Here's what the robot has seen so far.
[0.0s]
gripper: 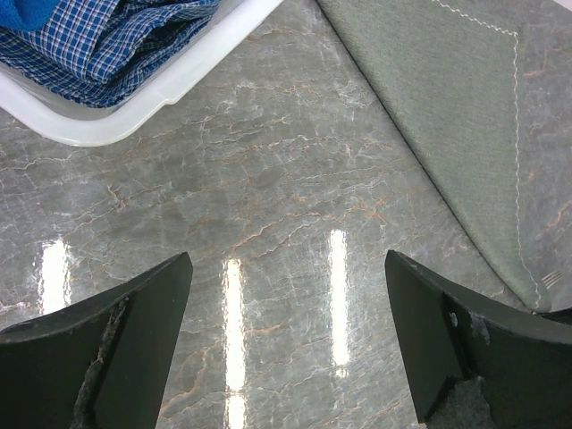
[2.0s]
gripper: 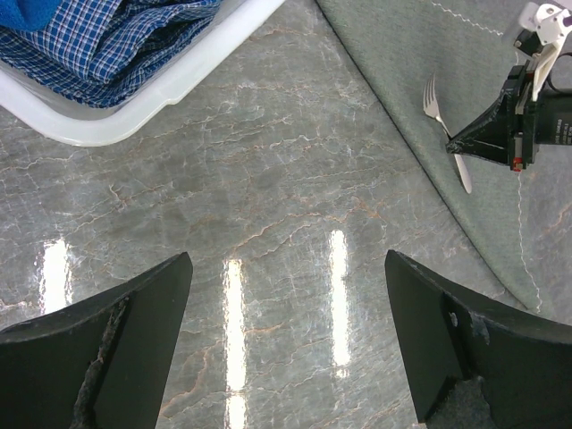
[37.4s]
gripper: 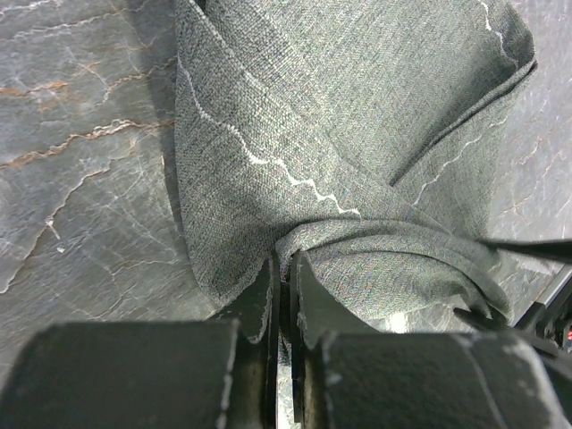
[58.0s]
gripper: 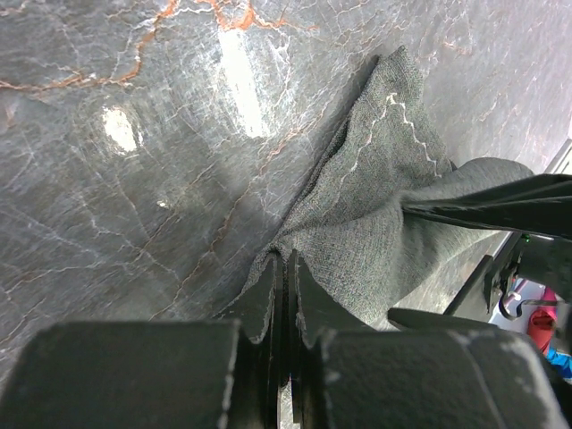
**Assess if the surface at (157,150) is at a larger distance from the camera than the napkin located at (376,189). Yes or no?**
no

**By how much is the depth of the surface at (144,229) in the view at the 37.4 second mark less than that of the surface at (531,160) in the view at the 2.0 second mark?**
24.2 cm

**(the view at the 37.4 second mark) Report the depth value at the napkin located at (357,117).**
around 17.5 cm

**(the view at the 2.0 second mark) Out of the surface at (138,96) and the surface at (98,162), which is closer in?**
the surface at (138,96)

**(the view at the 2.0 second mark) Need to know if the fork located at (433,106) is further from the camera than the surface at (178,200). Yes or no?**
yes

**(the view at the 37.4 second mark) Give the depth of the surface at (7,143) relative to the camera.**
around 10.4 cm

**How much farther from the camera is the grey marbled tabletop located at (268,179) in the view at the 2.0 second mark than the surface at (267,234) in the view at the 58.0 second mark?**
19.5 cm

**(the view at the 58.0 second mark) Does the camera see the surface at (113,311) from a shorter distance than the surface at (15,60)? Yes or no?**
no

